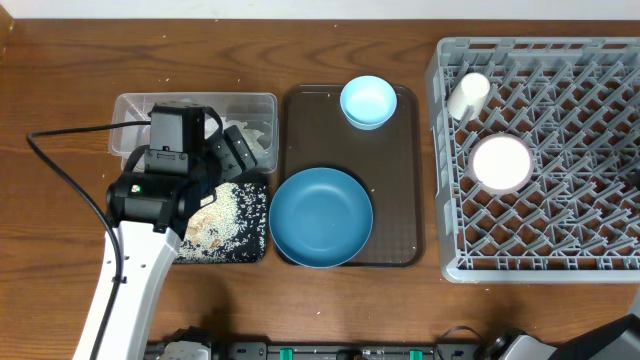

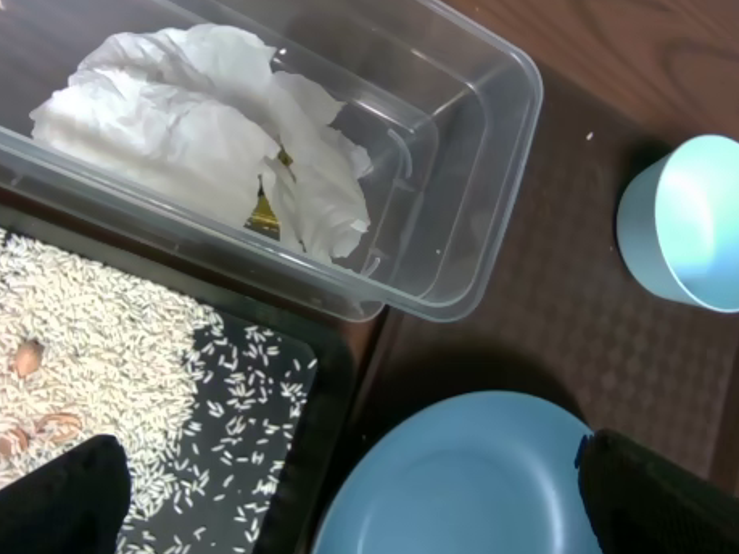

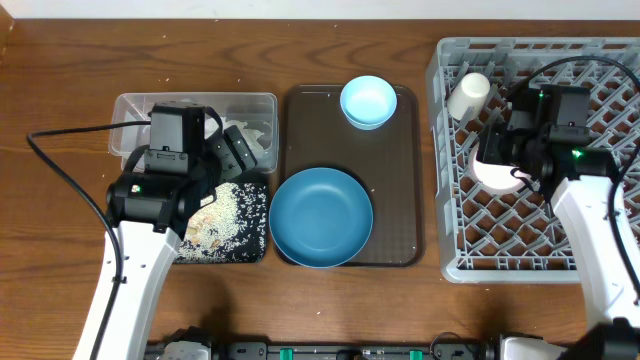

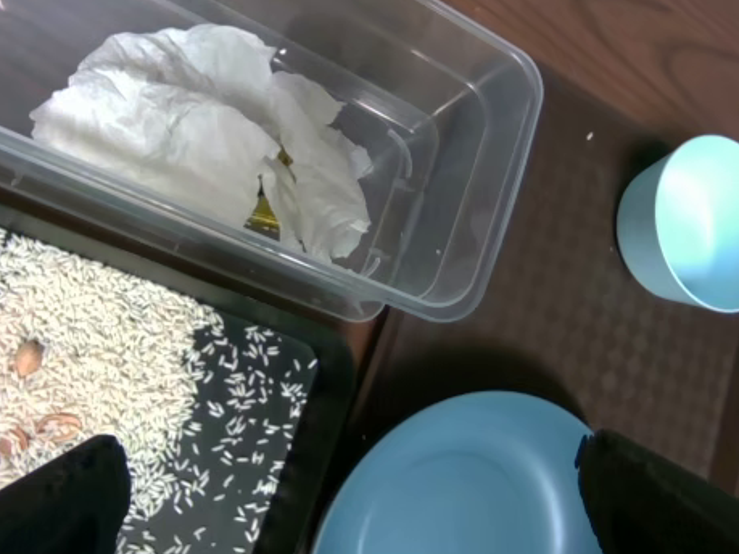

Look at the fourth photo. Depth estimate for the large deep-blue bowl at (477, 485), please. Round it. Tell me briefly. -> Around 32 cm.
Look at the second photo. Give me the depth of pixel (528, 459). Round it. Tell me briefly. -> Maybe 33 cm.
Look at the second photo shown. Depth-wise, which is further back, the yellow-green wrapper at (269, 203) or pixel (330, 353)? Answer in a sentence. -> The farther one is pixel (330, 353).
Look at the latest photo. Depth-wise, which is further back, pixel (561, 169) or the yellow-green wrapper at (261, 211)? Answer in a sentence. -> Pixel (561, 169), it's more distant.
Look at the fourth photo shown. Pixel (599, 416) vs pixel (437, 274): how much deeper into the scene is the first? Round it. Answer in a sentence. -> My estimate is 10 cm.
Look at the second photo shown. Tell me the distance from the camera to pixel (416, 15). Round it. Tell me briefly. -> Depth: 25 cm.
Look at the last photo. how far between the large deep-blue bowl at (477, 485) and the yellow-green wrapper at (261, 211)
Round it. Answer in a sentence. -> It comes to 21 cm.
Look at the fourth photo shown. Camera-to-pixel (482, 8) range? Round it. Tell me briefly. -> Looks like 36 cm.
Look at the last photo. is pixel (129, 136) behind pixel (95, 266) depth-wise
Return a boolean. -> false
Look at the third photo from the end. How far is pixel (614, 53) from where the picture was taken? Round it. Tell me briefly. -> Roughly 40 cm from the viewpoint.
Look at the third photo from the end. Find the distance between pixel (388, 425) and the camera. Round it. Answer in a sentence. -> I'd estimate 31 cm.
